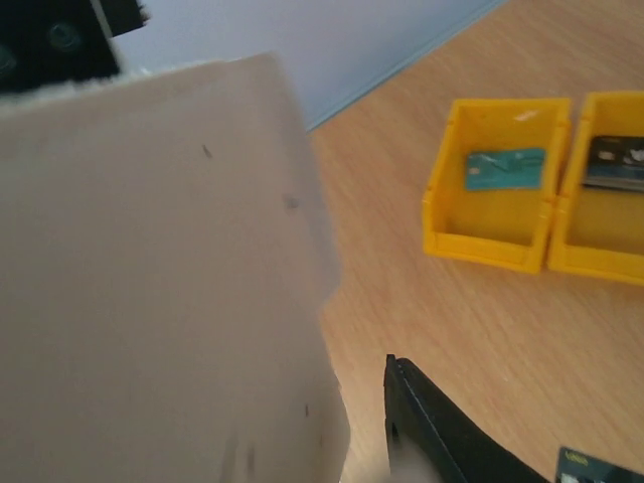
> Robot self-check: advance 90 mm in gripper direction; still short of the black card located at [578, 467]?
Yes
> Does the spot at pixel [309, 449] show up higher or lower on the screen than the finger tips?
Lower
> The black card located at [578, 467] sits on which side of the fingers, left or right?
Right
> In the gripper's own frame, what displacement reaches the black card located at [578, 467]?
Right 222 mm, down 253 mm and forward 149 mm
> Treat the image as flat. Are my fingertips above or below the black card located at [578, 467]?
Above
